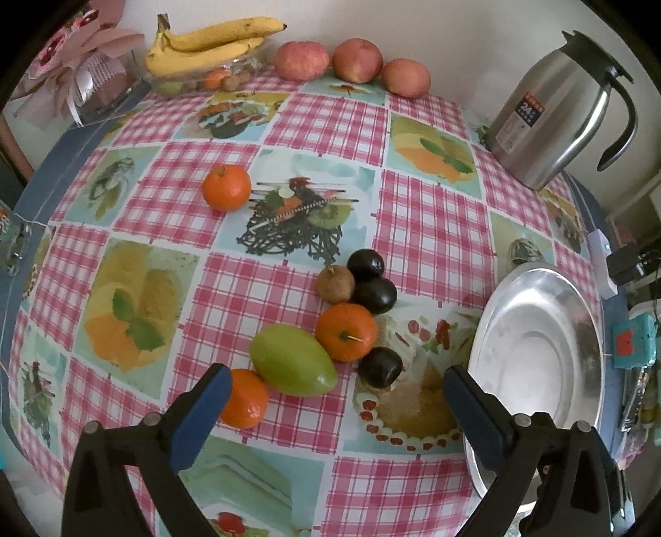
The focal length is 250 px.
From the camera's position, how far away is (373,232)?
0.649 ft

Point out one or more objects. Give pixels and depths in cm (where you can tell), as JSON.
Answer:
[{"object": "bowl", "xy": [578, 306]}, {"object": "brown kiwi", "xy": [336, 284], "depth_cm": 15.7}, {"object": "green mango", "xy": [291, 366], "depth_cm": 12.9}, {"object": "steel thermos jug", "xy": [550, 112]}]

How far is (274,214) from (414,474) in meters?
0.227

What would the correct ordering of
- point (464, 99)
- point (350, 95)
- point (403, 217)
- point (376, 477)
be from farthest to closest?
point (464, 99) → point (350, 95) → point (403, 217) → point (376, 477)

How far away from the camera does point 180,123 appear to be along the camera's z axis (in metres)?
0.216

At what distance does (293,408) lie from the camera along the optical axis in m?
0.150

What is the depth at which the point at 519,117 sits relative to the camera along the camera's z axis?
20.1 cm

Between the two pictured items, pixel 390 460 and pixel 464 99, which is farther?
pixel 464 99

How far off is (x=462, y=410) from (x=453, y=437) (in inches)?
4.08

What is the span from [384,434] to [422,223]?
171 millimetres

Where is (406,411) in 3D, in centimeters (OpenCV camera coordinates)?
(5.0, 8.4, 15.8)

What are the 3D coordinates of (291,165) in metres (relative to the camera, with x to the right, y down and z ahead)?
(-0.040, -0.116, 0.211)

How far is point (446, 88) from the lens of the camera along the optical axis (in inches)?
11.46

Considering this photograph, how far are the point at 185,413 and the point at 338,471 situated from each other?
0.121 metres

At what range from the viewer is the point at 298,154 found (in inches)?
8.48

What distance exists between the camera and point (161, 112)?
0.224 metres

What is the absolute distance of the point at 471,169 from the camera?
244 millimetres

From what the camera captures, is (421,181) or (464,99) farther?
(464,99)
